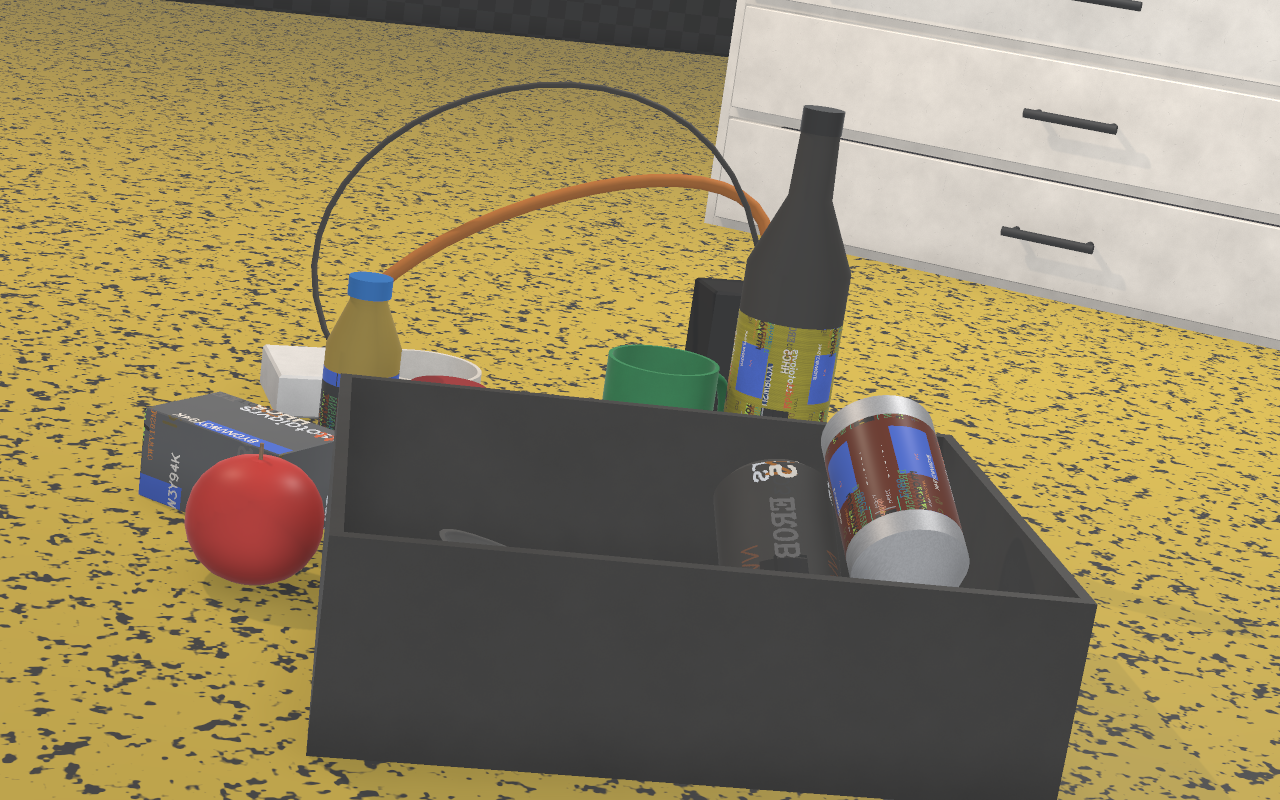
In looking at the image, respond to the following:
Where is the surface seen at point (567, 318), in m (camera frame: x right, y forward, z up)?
(-0.071, 2.080, 0.080)

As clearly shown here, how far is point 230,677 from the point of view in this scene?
116.3 centimetres

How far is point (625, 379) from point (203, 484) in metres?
0.36

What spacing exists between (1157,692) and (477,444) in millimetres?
456

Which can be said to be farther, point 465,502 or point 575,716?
point 465,502

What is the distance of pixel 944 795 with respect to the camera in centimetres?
113.2

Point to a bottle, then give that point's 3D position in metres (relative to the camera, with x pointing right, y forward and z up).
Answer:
(795, 290), at (0.109, 1.494, 0.077)

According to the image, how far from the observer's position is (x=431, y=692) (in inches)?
42.57

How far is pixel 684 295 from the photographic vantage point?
2.25 metres

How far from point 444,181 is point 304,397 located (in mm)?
1105

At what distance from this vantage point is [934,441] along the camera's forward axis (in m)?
1.22

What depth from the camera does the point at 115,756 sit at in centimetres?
105.4

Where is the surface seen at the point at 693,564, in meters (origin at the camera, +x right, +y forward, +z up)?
(0.027, 1.084, -0.084)

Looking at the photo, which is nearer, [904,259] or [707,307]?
[707,307]

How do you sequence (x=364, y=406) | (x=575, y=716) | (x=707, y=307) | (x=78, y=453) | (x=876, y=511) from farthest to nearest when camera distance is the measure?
(x=707, y=307)
(x=78, y=453)
(x=364, y=406)
(x=876, y=511)
(x=575, y=716)

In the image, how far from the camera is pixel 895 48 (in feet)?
8.27

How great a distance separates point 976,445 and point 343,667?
2.911ft

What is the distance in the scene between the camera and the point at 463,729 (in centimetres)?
108.9
